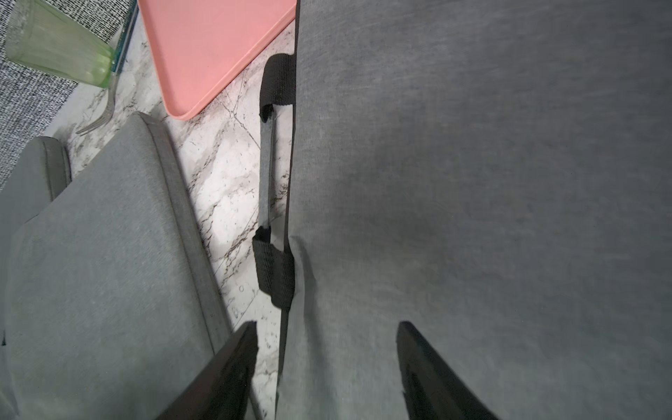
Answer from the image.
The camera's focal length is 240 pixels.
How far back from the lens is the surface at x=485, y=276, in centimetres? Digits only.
12
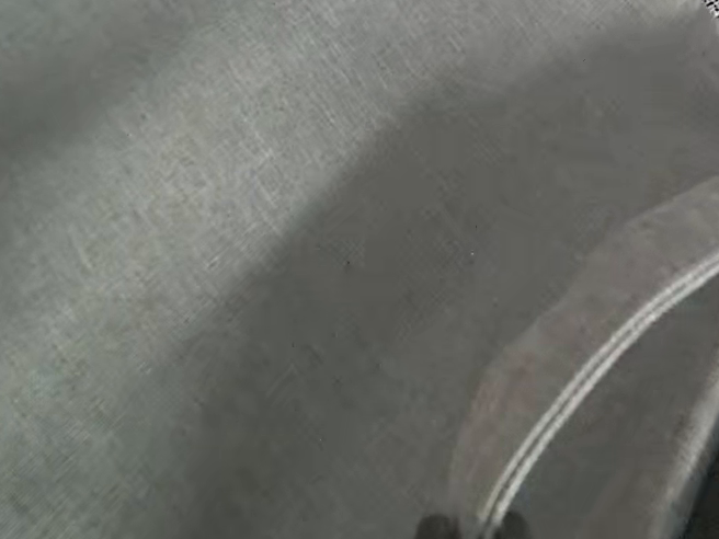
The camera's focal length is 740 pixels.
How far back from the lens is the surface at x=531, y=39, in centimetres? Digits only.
28
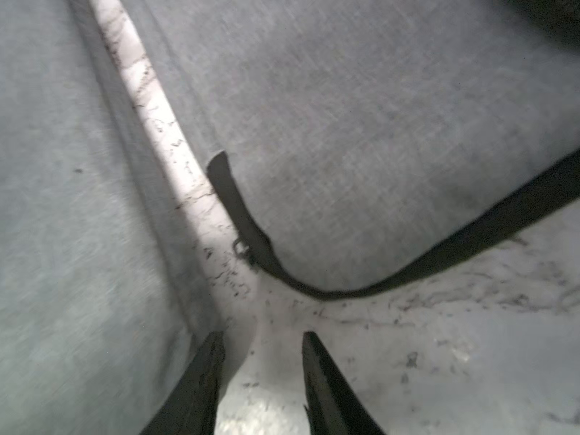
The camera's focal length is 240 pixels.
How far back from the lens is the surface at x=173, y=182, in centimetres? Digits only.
14
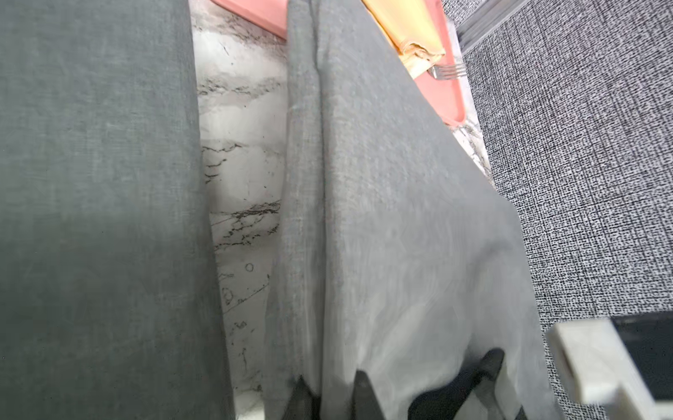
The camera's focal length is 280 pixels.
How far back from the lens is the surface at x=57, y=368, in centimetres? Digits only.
10
